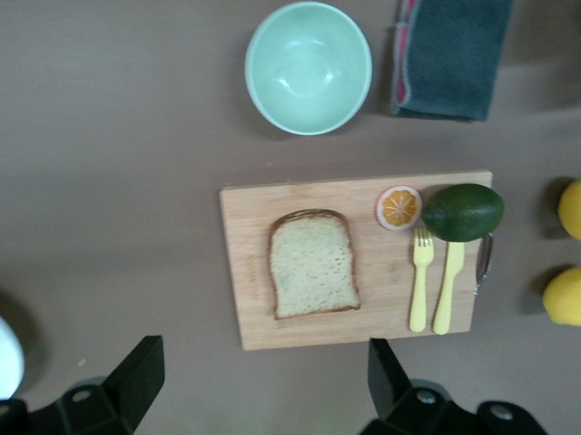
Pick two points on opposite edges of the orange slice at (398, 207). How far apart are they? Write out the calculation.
Physical size ≈ 5.7 cm
Endpoints: (398, 186), (398, 230)
Apparent size = 230 - 186 = 44 px
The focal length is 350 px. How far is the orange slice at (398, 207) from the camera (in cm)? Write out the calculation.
Distance = focal length × physical size / apparent size = 350 × 5.7 / 44 = 45.3 cm
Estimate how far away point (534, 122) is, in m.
0.419
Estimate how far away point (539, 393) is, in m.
0.571
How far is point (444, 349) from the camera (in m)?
0.531
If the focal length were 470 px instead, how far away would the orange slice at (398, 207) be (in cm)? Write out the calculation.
Distance = focal length × physical size / apparent size = 470 × 5.7 / 44 = 60.9 cm
